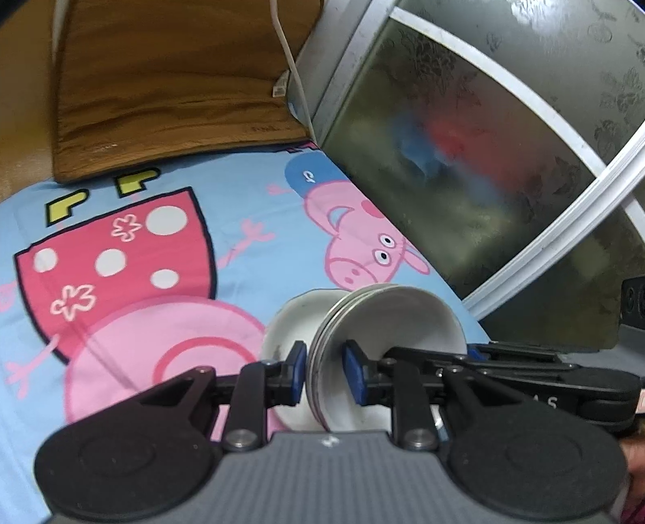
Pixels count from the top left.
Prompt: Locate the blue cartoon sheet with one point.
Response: <242, 210>

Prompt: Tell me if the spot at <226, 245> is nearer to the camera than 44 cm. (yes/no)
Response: yes

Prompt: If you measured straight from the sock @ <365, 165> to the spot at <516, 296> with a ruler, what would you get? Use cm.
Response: sock not found

